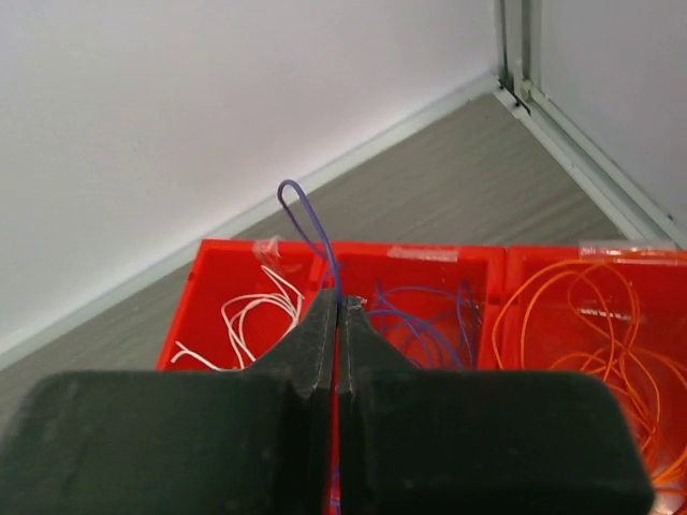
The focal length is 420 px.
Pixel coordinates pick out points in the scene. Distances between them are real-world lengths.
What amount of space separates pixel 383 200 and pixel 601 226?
18.1cm

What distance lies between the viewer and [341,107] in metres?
0.410

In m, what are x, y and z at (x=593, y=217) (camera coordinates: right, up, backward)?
(0.191, 0.031, -0.322)

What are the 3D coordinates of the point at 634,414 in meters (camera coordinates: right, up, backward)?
(0.175, -0.096, -0.252)

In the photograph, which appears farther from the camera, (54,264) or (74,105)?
(54,264)

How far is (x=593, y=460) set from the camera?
0.030 meters

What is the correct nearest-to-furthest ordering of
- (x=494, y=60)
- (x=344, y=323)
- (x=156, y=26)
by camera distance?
1. (x=344, y=323)
2. (x=156, y=26)
3. (x=494, y=60)

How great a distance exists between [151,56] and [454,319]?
0.305 meters

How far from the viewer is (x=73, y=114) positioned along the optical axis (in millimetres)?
330

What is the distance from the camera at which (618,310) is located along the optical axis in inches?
10.58

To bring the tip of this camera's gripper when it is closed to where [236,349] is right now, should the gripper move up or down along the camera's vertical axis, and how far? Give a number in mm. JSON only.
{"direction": "down", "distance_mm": 64}

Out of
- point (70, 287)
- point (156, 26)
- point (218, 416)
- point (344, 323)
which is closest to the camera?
point (218, 416)

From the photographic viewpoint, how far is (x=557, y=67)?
38.1cm

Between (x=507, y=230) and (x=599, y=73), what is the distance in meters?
0.143

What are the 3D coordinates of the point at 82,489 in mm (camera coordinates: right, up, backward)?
(-18, -16, -29)

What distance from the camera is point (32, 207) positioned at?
38.1 centimetres

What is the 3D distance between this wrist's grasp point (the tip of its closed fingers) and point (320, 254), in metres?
0.153

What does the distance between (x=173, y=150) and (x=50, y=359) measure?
0.291 m

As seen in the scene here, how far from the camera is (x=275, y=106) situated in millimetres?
384

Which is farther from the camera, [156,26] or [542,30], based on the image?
[542,30]

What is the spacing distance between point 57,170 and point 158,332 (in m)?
0.177

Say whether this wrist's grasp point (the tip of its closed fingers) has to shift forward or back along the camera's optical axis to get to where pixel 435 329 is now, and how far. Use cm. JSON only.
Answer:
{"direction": "forward", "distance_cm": 17.4}

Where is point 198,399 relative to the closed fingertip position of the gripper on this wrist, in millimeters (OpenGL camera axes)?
(-9, 7, 116)

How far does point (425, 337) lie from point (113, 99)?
30.9 cm

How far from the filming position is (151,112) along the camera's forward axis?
349mm

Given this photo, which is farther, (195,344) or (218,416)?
(195,344)

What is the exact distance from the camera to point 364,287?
32.8cm
